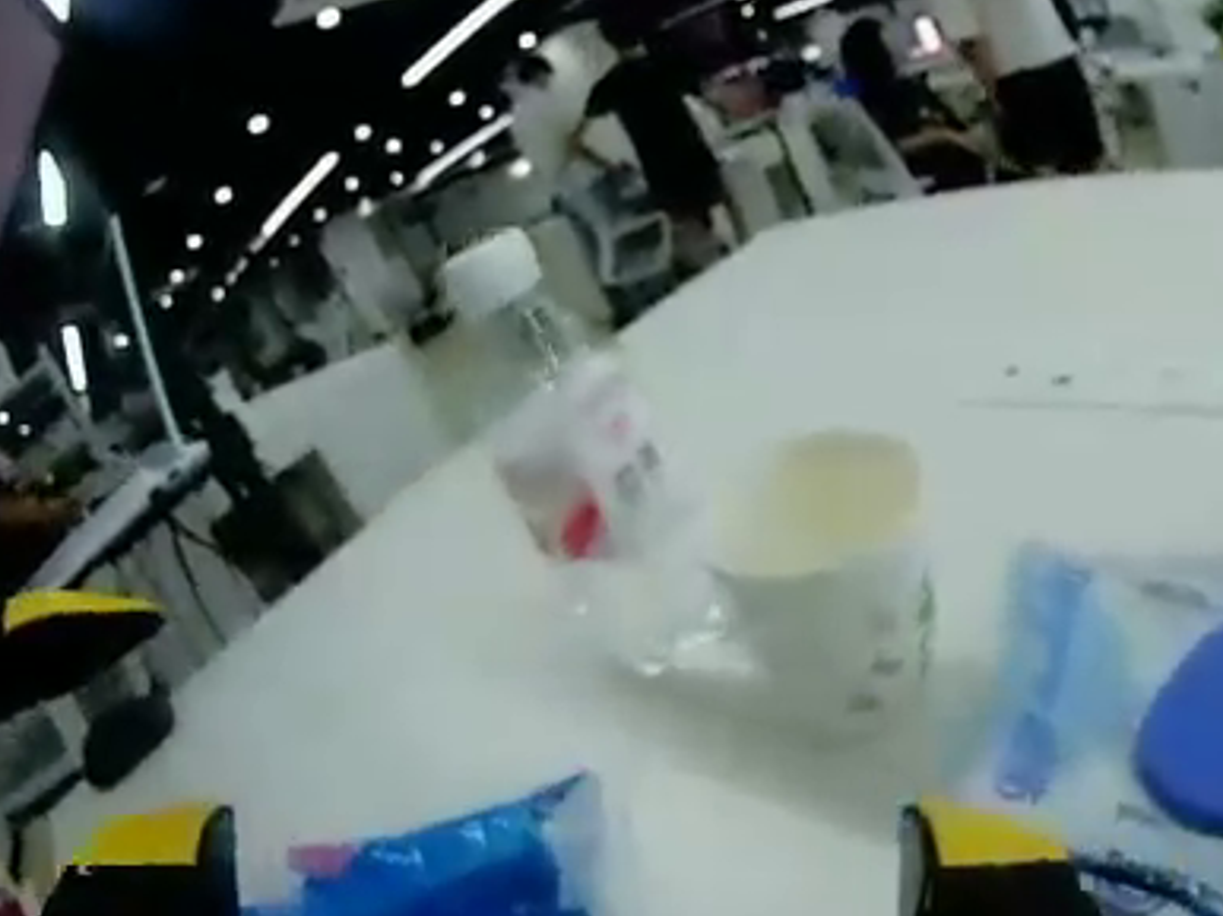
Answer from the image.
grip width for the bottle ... 54 millimetres
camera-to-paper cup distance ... 157 millimetres
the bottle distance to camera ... 219 millimetres
